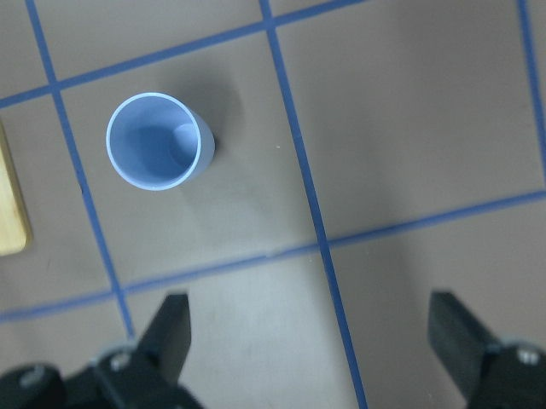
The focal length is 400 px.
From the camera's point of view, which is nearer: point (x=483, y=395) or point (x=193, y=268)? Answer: point (x=483, y=395)
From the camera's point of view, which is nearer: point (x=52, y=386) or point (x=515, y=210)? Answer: point (x=52, y=386)
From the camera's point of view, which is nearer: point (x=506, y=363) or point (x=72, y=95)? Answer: point (x=506, y=363)
